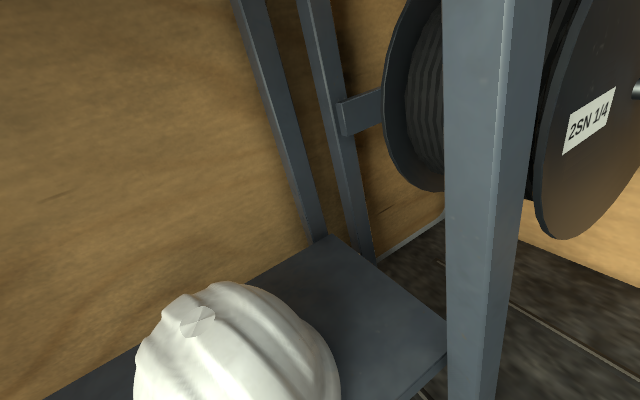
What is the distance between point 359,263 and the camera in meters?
0.501

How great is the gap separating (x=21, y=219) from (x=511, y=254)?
1.907 ft

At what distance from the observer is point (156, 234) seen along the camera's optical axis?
1.559ft

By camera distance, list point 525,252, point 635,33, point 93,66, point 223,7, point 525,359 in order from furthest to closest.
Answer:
1. point 525,252
2. point 525,359
3. point 223,7
4. point 93,66
5. point 635,33

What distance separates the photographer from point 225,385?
24.0 cm

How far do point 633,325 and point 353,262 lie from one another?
1.746ft

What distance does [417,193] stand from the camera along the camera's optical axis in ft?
2.603

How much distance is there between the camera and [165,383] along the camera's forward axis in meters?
0.245

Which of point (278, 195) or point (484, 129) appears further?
point (278, 195)

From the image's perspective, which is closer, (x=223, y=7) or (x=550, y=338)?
(x=223, y=7)

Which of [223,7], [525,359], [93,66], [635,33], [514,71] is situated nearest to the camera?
[514,71]

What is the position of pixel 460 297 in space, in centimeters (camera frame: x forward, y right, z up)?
(25.5, 12.8, -8.9)

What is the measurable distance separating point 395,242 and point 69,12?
789 mm

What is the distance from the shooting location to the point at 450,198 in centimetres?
21.3

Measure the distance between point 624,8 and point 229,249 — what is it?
60.0 cm

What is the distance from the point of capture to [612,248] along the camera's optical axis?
583 mm

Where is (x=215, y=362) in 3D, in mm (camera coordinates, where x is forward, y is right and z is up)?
(246, -92, -143)

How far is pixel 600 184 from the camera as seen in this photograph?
363mm

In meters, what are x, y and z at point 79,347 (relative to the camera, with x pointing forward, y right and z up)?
(0.471, -0.404, -0.248)

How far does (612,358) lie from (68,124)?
36.40 inches

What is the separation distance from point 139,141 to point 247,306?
305 mm

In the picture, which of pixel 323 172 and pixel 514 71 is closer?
pixel 514 71

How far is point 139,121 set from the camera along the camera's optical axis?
413mm
